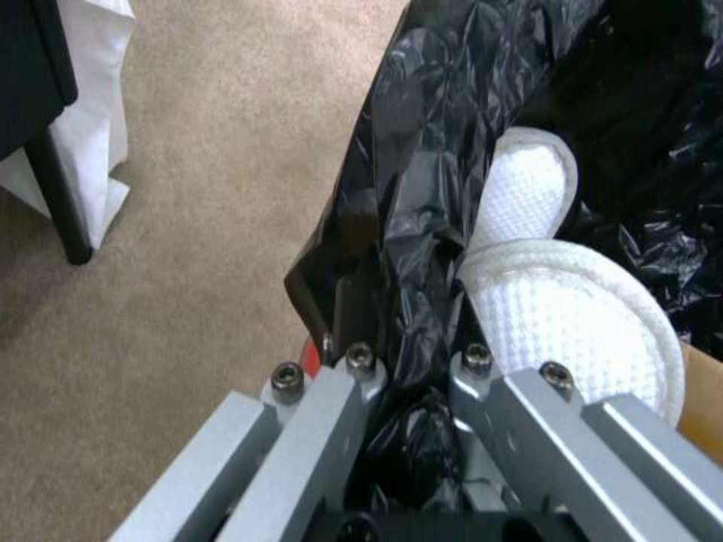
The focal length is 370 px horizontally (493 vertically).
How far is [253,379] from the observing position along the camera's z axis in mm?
484

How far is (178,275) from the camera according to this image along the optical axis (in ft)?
1.644

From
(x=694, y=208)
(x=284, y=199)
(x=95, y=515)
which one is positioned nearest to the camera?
(x=694, y=208)

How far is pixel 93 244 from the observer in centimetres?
46.1

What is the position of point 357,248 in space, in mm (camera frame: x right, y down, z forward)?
(-1, -5, 112)

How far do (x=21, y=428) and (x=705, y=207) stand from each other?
578 mm

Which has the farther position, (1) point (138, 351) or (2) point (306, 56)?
(2) point (306, 56)

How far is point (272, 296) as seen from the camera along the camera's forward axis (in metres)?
0.539

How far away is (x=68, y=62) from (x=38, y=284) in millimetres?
240

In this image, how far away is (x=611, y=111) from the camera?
0.165 metres

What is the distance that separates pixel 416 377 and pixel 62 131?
41.7cm

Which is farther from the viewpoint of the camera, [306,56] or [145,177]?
[306,56]

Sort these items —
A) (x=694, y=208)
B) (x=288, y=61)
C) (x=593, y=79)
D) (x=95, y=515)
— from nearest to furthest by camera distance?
(x=593, y=79) < (x=694, y=208) < (x=95, y=515) < (x=288, y=61)

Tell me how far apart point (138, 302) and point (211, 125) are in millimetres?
259

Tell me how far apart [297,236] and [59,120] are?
1.037 feet

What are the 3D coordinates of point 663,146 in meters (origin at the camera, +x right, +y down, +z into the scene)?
(0.142, -0.043, 0.171)

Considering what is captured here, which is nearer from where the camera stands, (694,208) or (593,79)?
(593,79)

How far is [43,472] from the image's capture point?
37.4 cm

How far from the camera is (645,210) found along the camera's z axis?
18.9 centimetres

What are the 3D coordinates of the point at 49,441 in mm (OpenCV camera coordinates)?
(-328, 136, 385)

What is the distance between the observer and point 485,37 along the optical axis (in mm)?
99

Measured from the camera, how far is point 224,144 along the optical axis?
0.610 meters

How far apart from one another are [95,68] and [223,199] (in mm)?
231
